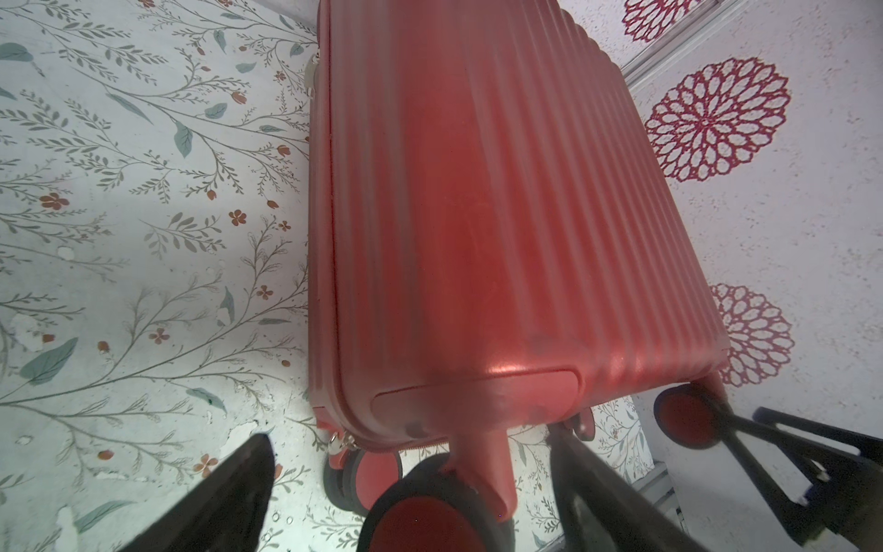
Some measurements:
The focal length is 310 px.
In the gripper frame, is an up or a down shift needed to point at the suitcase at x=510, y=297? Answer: up
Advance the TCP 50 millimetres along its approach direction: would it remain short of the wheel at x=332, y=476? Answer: yes
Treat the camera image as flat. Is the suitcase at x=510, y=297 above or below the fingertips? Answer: above
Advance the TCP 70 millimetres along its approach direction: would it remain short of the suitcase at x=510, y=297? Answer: no
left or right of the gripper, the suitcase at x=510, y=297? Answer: right
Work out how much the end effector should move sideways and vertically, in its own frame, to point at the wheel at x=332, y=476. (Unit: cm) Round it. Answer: 8 centimetres to the left, then 18 centimetres down
